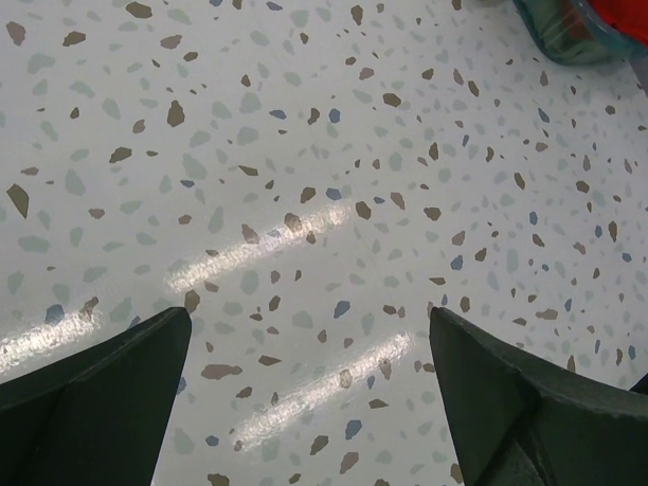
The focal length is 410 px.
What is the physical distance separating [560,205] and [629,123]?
0.195 meters

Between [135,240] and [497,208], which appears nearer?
[135,240]

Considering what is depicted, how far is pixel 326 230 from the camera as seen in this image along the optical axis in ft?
1.252

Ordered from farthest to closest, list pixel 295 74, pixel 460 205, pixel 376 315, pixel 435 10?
pixel 435 10, pixel 460 205, pixel 295 74, pixel 376 315

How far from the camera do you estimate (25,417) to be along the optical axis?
0.068 meters

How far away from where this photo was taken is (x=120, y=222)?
32.8 cm

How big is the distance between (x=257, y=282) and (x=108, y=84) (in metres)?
0.208

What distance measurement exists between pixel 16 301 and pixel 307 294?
217 millimetres

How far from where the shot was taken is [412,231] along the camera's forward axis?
1.345ft

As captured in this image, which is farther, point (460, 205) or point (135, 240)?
point (460, 205)

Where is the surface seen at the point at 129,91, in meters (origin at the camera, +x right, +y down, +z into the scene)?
(-0.165, -0.129, 0.352)

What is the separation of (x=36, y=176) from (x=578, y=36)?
0.573 m

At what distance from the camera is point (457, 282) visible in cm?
41.4

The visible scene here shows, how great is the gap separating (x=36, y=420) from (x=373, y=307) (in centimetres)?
32.5

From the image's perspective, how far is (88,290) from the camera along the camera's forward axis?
1.022 ft

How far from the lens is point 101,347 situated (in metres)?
0.103

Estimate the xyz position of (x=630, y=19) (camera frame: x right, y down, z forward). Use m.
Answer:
(0.329, -0.240, 0.436)

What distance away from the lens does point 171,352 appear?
13.0 cm

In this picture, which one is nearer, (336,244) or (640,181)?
(336,244)

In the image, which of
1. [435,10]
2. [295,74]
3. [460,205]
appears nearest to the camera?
[295,74]

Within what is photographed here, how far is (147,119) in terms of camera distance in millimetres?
352

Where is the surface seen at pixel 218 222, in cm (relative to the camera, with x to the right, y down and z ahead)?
(-8.9, -1.7, 35.2)

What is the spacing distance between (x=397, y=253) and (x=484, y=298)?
107 mm
